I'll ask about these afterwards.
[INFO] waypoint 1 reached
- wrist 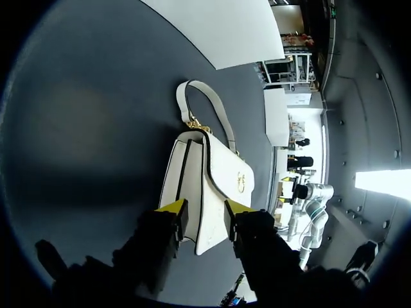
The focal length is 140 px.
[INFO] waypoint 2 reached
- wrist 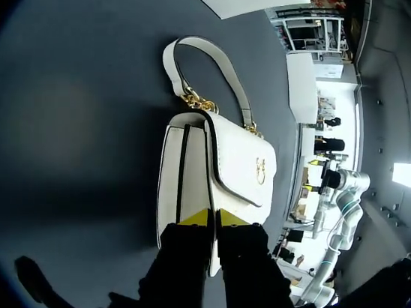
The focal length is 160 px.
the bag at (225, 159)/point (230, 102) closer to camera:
the bag at (225, 159)
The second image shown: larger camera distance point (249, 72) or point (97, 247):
point (249, 72)
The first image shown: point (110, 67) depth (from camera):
8.9 cm
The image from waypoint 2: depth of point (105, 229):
10.3 cm
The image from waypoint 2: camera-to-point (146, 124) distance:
13.1 cm
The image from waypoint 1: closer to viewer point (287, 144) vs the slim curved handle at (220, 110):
the slim curved handle at (220, 110)
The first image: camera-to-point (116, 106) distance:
10.5 cm
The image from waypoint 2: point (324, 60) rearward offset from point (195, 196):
275.1 cm
